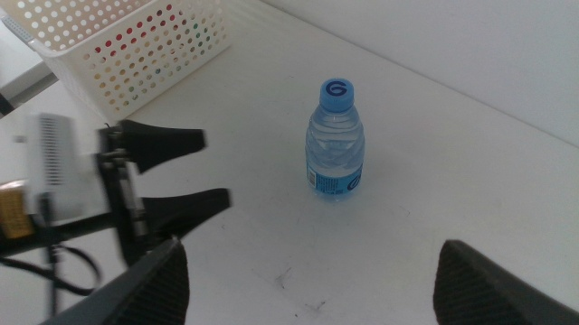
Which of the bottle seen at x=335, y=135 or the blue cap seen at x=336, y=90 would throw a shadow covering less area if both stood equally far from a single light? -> the blue cap
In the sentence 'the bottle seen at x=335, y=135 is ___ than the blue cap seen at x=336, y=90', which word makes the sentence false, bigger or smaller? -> smaller
